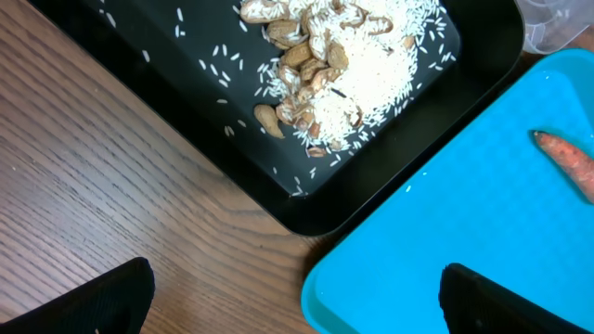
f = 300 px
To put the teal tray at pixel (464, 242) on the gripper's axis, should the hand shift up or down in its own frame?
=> In the gripper's own frame, the vertical direction toward the teal tray at pixel (464, 242) is down.
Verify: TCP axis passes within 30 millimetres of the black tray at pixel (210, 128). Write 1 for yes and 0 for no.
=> 0
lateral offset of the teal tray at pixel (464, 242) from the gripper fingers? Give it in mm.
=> The off-center distance of the teal tray at pixel (464, 242) from the gripper centerline is 151 millimetres right.
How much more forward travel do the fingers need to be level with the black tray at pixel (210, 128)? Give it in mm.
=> The axial distance from the jaws to the black tray at pixel (210, 128) is 114 millimetres.
